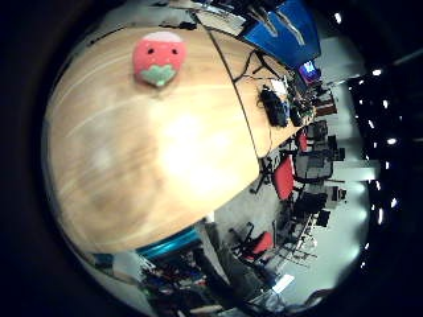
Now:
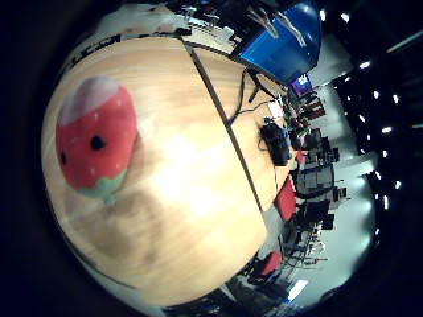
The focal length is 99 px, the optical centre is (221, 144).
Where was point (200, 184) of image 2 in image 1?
[210, 100]
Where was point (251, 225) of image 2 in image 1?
[245, 149]
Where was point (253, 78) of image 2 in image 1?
[259, 58]
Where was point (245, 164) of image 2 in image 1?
[244, 110]
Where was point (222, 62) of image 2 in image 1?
[232, 42]
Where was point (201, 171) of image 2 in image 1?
[212, 93]
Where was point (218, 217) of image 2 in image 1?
[219, 125]
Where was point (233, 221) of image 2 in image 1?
[230, 135]
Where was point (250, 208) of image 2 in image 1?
[244, 134]
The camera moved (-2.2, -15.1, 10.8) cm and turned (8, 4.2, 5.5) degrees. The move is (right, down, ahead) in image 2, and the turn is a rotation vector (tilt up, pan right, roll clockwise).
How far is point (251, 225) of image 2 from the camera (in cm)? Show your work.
In image 1: (245, 149)
Lens distortion: too large to triangulate
Depth by eye ≈ 20.2 cm
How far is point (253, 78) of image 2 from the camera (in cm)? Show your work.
In image 1: (259, 58)
Lens distortion: too large to triangulate
Depth by eye ≈ 54.3 cm
